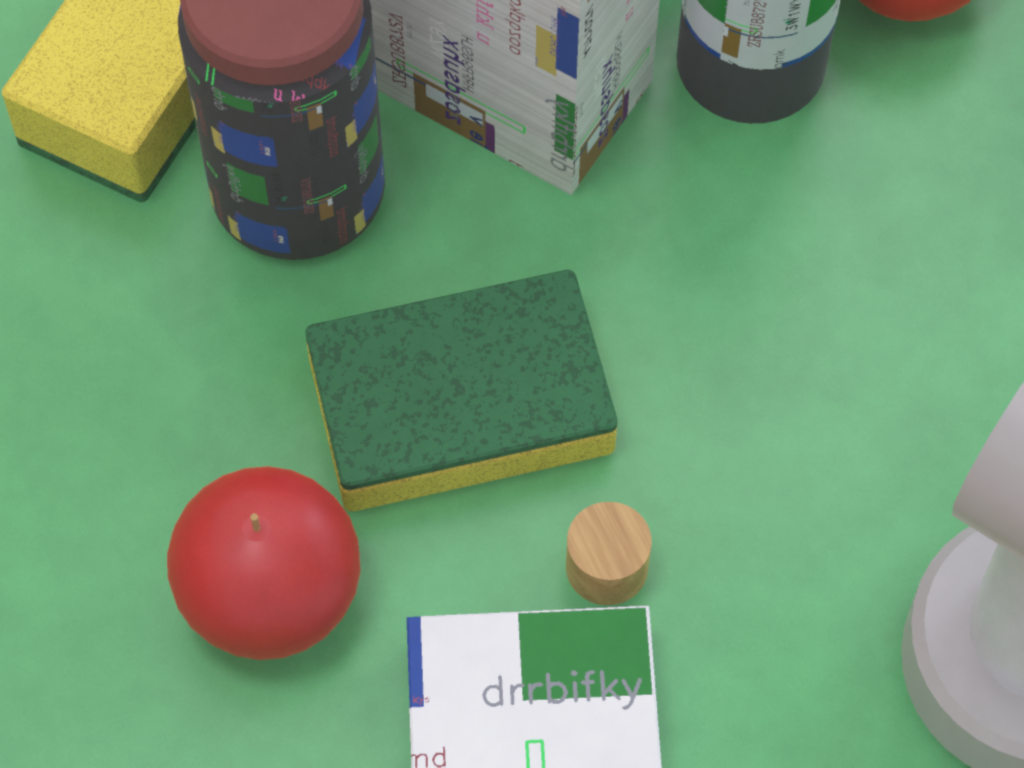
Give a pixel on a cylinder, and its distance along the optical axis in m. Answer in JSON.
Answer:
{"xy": [608, 553], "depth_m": 0.964}

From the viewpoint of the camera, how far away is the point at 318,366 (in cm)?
99.4

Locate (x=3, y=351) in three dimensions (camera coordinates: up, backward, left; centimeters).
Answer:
(1.2, -102.6, 19.2)

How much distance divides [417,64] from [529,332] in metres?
0.118

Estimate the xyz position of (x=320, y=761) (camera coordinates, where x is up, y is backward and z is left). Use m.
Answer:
(-0.133, -0.956, 0.068)

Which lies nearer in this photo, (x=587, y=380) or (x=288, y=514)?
(x=288, y=514)

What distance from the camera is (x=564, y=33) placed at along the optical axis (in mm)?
958

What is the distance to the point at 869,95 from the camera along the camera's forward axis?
3.532 ft

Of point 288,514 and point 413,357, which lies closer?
point 288,514

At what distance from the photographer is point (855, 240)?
104.8 cm

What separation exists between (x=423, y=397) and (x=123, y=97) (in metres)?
0.167

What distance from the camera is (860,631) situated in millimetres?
978

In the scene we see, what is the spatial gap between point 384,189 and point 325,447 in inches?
4.42

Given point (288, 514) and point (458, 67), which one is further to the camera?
point (458, 67)

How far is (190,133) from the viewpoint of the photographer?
41.95 inches

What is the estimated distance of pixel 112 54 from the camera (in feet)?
3.403

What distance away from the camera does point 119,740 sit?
96.0cm

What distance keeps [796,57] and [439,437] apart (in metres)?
0.203
